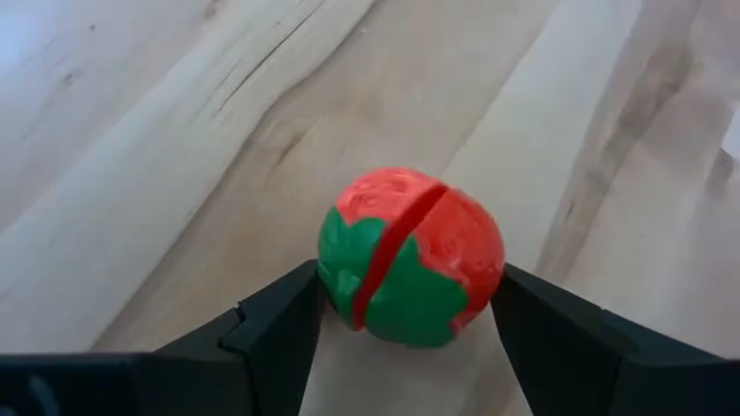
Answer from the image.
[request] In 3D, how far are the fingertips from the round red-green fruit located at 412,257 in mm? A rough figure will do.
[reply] About 31 mm
